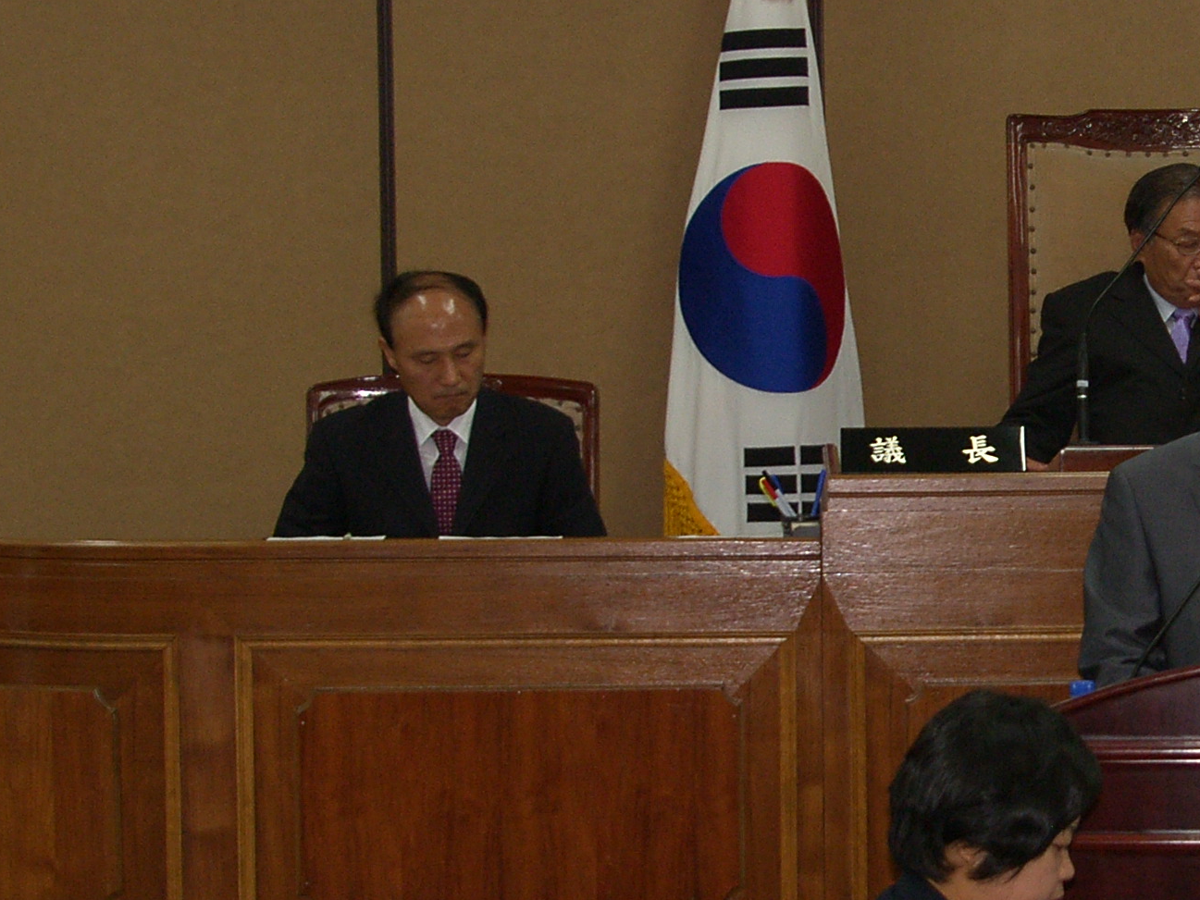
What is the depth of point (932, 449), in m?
7.704
